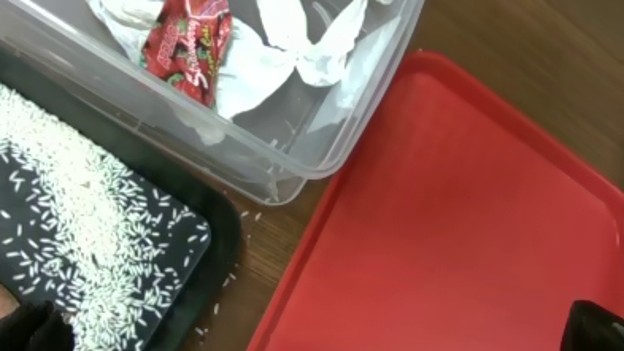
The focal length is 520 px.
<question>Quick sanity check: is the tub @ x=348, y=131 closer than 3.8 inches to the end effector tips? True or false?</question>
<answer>false</answer>
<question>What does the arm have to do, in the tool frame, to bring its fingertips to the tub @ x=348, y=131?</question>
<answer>right 0.7 inches / down 1.9 inches / forward 7.6 inches</answer>
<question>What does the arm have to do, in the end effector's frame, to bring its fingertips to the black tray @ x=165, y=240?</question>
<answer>left 3.8 inches / down 5.0 inches / forward 7.8 inches</answer>
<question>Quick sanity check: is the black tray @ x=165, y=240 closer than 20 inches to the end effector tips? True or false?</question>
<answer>true</answer>
